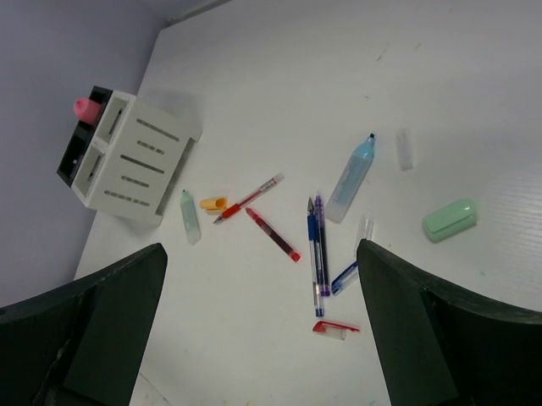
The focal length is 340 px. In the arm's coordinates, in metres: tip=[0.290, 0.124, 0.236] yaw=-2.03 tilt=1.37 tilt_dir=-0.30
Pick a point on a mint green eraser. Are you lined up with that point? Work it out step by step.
Mint green eraser: at (446, 222)
Spot straight below the gripper: (415, 302)
Gap right in the picture ≈ 0.045 m
Gap up in the picture ≈ 0.061 m
Picture right, in the arm's axes = (cos(yaw), sin(yaw)) = (cos(-2.03), sin(-2.03)) = (-0.443, -0.896)
Picture up, in the arm's axes = (-sin(yaw), cos(yaw)) = (0.896, -0.443)
Move = gap right × picture right + gap up × picture up = 0.045 × (-0.443, -0.896) + 0.061 × (0.896, -0.443) = (0.035, -0.067) m
New position = tip + move = (0.290, 0.124) + (0.035, -0.067) = (0.325, 0.057) m
Distance to move = √(0.035² + (-0.067)²) = 0.076 m
Lined up (within 0.02 m)? 0.076 ≥ 0.02, so no
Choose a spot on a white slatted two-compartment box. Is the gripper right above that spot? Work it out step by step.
White slatted two-compartment box: at (121, 158)
Spot straight below the gripper: (415, 302)
Gap right in the picture ≈ -0.362 m
Gap up in the picture ≈ 0.243 m
Picture right, in the arm's axes = (cos(yaw), sin(yaw)) = (cos(-2.03), sin(-2.03)) = (-0.443, -0.896)
Picture up, in the arm's axes = (-sin(yaw), cos(yaw)) = (0.896, -0.443)
Move = gap right × picture right + gap up × picture up = -0.362 × (-0.443, -0.896) + 0.243 × (0.896, -0.443) = (0.378, 0.217) m
New position = tip + move = (0.290, 0.124) + (0.378, 0.217) = (0.668, 0.341) m
Distance to move = √(0.378² + 0.217²) = 0.436 m
Lined up (within 0.02 m)? 0.436 ≥ 0.02, so no
